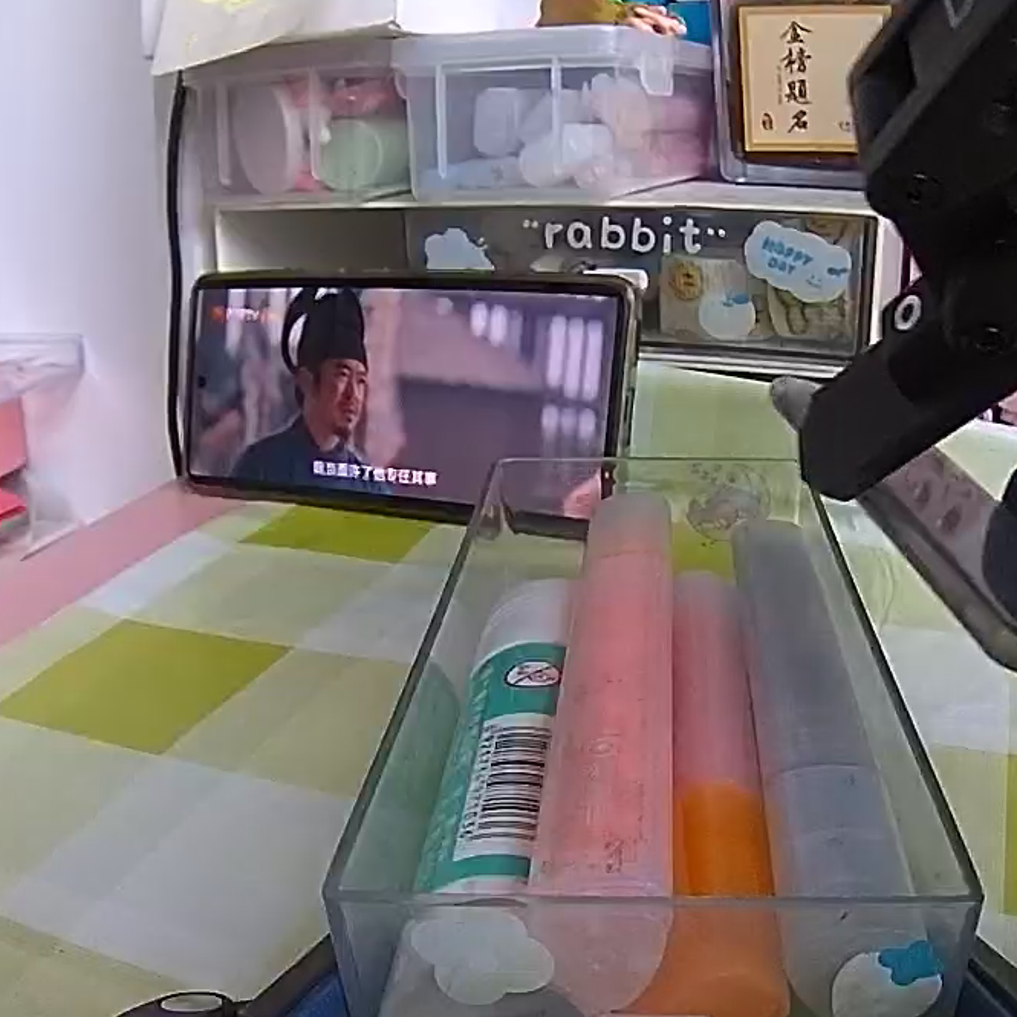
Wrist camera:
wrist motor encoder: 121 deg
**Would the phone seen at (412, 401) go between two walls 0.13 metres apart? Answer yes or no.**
Yes

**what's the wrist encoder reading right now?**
121 deg

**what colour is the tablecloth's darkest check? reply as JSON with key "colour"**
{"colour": "olive green"}

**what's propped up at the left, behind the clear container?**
a phone playing a video

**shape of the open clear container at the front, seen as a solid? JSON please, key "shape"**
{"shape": "rectangular box"}

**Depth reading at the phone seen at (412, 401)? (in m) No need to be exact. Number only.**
0.33

